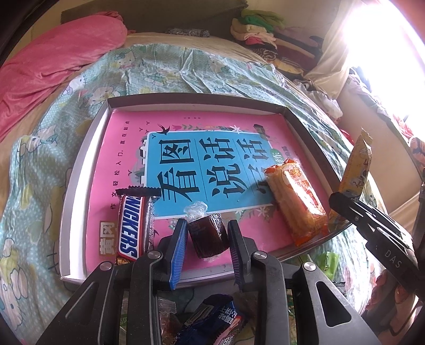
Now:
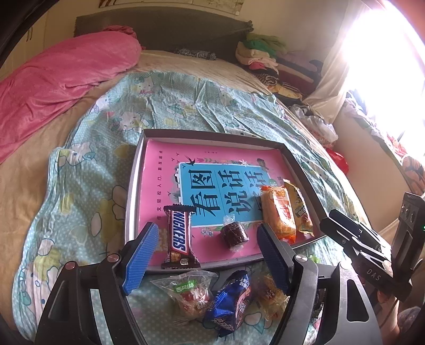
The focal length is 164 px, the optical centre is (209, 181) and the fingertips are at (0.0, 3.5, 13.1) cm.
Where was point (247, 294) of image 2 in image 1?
[234, 326]
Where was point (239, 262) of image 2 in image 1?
[214, 276]
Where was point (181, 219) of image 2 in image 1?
[135, 209]
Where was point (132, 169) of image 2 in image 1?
[83, 145]
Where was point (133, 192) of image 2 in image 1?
[83, 174]
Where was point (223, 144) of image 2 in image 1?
[209, 108]
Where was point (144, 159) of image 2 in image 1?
[105, 133]
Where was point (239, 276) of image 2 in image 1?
[218, 304]
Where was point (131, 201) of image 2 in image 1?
[78, 186]
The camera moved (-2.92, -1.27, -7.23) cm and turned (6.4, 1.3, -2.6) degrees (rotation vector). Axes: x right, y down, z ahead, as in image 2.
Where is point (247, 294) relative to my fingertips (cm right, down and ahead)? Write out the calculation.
Same point in image 1: (234, 326)
Lens distortion: too large to triangulate
Estimated depth ≈ 14.0 cm
Right of the camera ≈ 4.0 cm
Down from the camera ≈ 11.8 cm
Offset = (right, down, depth) - fingertips = (4.0, 11.8, 14.0) - (0.0, 3.5, 13.1) = (4.0, 8.3, 0.9) cm
If I closed now, would that point be between the fingertips? no
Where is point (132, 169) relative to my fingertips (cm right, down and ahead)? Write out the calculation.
Same point in image 1: (83, 145)
Lens distortion: too large to triangulate
Estimated depth ≈ 20.4 cm
Right of the camera ≈ -10.3 cm
Down from the camera ≈ -1.7 cm
Offset = (right, down, depth) - fingertips = (-10.3, -1.7, 20.4) - (0.0, 3.5, 13.1) = (-10.3, -5.2, 7.3) cm
If I closed now, would that point be between the fingertips? no
